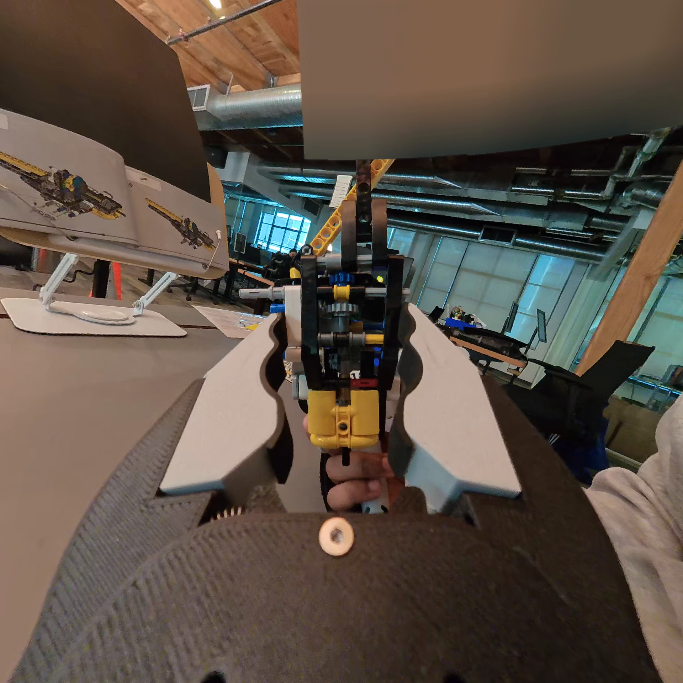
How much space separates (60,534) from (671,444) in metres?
0.41

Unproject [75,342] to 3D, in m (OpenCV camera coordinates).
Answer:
(-0.369, 0.001, 0.398)

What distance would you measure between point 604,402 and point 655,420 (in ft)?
8.30

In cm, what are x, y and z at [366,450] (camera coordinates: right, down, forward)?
(2.0, 8.5, 22.3)

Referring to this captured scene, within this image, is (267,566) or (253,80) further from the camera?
(253,80)

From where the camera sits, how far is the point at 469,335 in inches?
66.92

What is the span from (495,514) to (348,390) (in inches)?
4.30

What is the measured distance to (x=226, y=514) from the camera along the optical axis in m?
0.06

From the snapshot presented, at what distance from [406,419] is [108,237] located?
0.47 m

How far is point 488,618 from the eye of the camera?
0.04 metres

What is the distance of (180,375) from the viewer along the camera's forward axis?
1.320 ft

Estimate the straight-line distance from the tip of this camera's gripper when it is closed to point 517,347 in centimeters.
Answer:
174.5

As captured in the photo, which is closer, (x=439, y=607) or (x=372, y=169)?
(x=439, y=607)

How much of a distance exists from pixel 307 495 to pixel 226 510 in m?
0.22

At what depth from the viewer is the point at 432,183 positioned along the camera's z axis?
4.74m

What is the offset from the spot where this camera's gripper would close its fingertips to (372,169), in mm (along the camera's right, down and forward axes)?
(17, -77, 0)

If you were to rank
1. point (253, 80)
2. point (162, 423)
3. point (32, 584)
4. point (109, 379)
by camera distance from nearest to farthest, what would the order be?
point (162, 423) < point (32, 584) < point (109, 379) < point (253, 80)

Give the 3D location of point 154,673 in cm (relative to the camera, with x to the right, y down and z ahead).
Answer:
(-2.4, 4.3, 3.7)

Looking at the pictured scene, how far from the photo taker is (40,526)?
0.17 metres

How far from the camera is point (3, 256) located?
5.464 ft

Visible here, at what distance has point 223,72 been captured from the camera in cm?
416.3

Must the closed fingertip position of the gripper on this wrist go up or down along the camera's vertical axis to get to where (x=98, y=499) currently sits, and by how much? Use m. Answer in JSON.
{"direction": "down", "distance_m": 0.047}

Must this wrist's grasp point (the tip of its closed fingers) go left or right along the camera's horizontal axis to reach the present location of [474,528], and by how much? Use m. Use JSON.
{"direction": "right", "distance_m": 0.024}

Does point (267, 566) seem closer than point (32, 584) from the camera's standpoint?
Yes

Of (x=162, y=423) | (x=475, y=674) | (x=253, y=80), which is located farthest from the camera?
(x=253, y=80)

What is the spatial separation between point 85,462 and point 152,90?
60.7 centimetres

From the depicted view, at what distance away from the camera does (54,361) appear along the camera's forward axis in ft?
1.11
